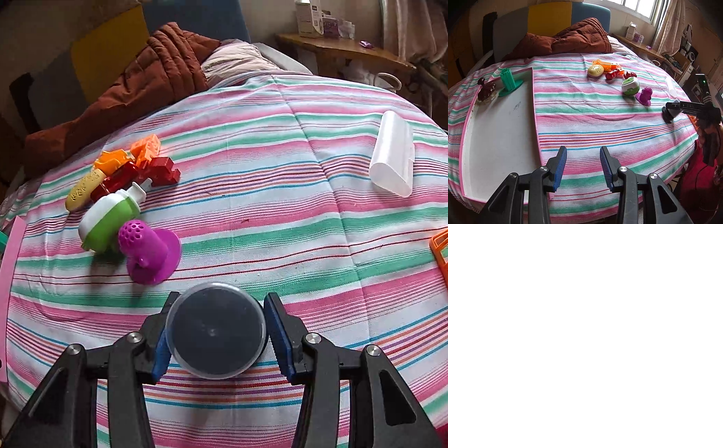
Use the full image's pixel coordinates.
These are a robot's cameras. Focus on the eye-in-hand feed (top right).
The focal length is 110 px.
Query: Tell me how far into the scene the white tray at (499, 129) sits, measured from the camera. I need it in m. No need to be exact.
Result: 0.16 m, roughly.
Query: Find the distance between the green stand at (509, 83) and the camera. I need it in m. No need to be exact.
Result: Close to 0.20 m.
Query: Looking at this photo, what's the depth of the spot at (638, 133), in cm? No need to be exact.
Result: That's 20 cm.
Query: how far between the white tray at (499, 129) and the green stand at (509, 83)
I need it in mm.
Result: They're about 116 mm apart.
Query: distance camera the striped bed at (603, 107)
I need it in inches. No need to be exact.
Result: About 9 in.
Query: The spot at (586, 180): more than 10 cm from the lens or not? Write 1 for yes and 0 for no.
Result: 1
